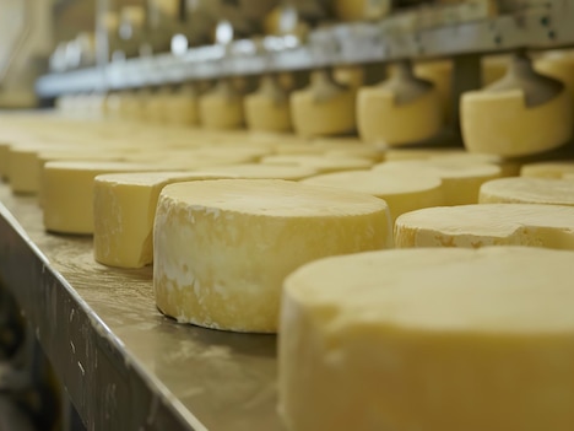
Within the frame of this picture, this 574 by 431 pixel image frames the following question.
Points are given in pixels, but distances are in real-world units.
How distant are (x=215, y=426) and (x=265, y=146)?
5.02 ft

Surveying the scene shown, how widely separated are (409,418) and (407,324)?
0.05 metres

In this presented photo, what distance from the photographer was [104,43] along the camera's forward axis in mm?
5086

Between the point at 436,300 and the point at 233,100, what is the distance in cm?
284

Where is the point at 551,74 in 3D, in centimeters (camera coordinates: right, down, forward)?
(61, -33, 185)

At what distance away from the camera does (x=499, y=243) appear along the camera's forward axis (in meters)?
0.65

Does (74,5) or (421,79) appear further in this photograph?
(74,5)

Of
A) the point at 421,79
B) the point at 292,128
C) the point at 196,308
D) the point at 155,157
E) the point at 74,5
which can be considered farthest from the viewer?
the point at 74,5

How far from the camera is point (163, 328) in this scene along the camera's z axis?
0.68m

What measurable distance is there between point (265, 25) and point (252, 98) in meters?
0.50

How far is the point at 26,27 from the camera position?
698 cm

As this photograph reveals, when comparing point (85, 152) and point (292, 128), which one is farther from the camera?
point (292, 128)

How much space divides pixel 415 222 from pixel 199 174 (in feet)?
1.31

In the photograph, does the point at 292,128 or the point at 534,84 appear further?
the point at 292,128

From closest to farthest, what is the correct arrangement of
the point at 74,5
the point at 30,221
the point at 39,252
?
the point at 39,252 < the point at 30,221 < the point at 74,5

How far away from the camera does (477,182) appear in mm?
1144

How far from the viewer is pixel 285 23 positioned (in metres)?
2.67

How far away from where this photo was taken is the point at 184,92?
388cm

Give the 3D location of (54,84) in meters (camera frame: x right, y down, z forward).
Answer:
(-2.00, -1.13, 6.83)

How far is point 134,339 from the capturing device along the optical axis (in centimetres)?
64

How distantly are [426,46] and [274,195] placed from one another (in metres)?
1.19

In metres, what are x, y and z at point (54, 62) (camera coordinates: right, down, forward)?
(-2.19, -1.44, 7.46)

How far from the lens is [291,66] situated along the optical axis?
2.61 meters
